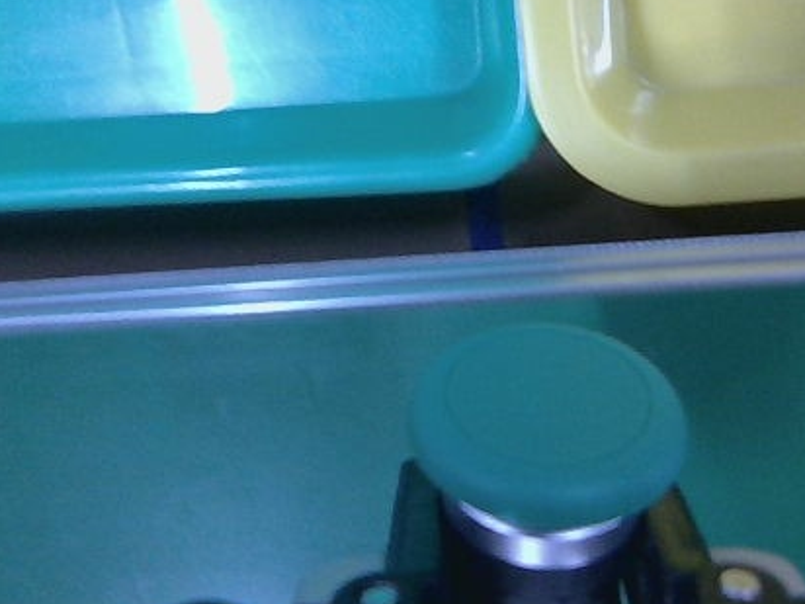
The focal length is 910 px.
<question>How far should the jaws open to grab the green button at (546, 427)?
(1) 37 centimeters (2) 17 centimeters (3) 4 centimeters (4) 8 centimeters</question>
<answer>3</answer>
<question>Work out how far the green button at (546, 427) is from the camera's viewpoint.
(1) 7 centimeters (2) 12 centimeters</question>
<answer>2</answer>
